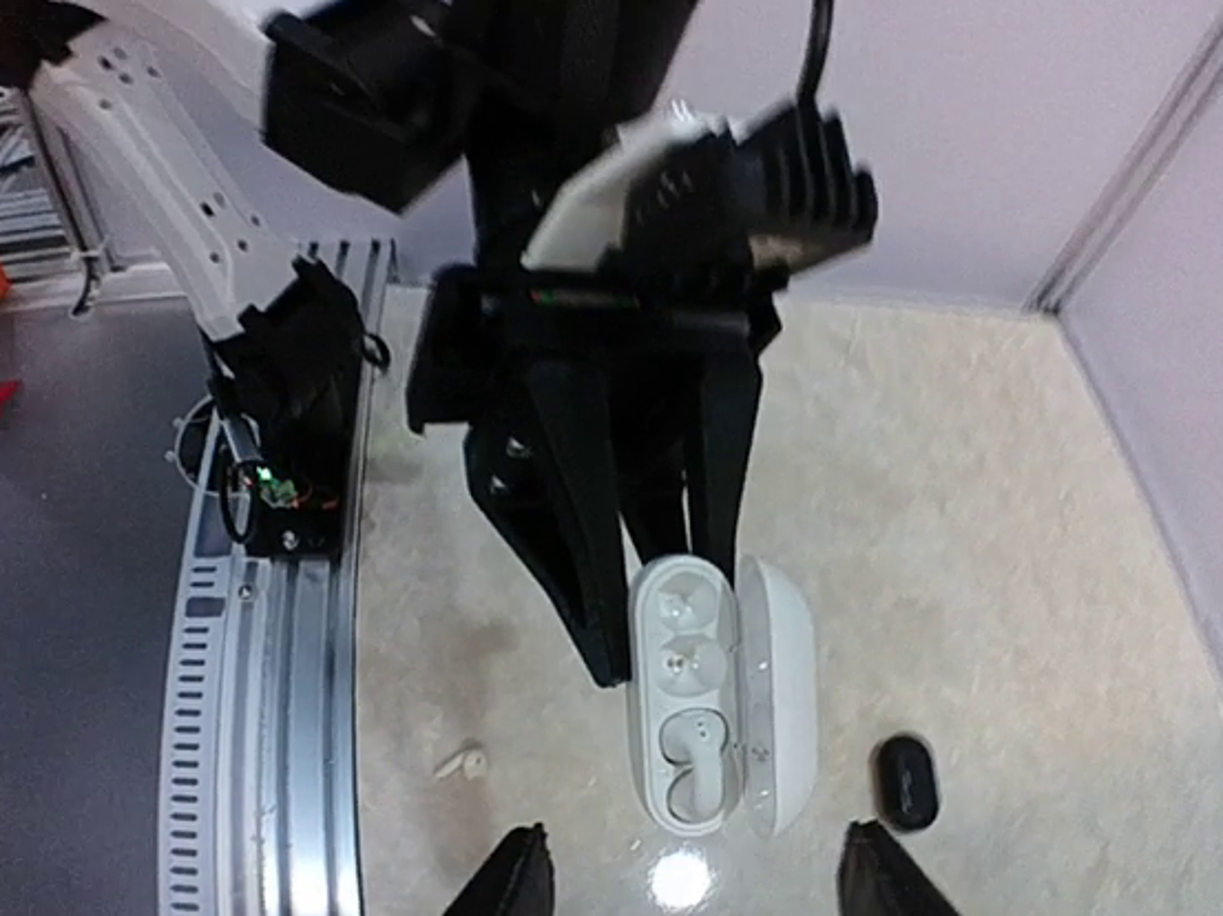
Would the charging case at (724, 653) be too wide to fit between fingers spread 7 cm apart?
no

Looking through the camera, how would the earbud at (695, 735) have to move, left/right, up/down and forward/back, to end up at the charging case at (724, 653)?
0.6 cm to the right; 1.8 cm up; 0.5 cm forward

